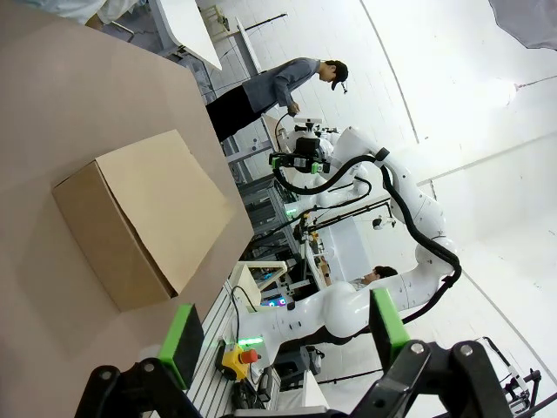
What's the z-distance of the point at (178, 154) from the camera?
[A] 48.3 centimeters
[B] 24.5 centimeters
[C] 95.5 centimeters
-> A
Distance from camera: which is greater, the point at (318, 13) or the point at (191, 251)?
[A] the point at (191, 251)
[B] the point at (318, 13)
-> B
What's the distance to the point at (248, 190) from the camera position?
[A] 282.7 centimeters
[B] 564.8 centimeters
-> A
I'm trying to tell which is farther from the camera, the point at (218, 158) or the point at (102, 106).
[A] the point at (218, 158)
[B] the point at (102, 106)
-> A
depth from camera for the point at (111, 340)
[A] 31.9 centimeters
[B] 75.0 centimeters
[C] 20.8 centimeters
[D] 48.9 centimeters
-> A
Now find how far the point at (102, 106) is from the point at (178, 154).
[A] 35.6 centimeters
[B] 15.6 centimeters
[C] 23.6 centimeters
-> B
